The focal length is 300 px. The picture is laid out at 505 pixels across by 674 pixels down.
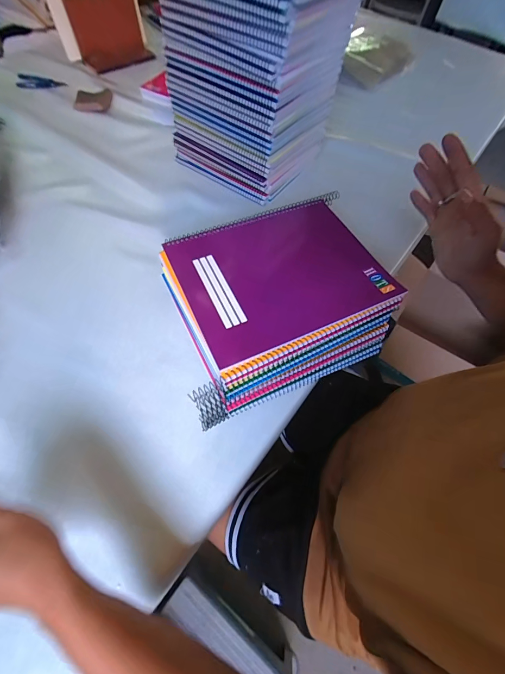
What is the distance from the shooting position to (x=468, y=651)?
150 mm

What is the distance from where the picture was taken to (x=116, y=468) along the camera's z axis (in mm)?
371

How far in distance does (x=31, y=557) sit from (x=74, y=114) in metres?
0.908

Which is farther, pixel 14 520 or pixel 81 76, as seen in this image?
pixel 81 76

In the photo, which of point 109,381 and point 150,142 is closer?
point 109,381

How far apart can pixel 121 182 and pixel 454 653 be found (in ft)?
2.629

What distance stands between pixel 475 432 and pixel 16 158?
0.946 metres

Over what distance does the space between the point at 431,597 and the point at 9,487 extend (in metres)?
0.420

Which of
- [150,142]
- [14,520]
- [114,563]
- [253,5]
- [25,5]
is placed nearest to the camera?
[14,520]

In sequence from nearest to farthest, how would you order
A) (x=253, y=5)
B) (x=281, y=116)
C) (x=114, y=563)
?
1. (x=114, y=563)
2. (x=253, y=5)
3. (x=281, y=116)

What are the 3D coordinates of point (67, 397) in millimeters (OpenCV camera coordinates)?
(-253, 83, 414)

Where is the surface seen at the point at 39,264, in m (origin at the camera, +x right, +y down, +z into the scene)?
(-0.367, -0.125, 0.523)

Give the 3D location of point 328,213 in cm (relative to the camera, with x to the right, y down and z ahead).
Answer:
(11.2, -18.1, 44.7)

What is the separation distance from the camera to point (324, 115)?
62.6 cm

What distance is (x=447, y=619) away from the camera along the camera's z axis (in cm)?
16.6

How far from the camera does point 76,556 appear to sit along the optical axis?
1.040ft

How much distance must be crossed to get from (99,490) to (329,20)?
735mm

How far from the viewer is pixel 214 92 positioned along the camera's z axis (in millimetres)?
524

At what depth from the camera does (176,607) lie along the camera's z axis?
30.35 inches

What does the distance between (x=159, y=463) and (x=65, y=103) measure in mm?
901

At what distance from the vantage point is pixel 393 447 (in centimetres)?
30.0

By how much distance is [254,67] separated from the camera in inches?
17.93

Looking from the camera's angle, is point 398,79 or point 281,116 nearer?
point 281,116
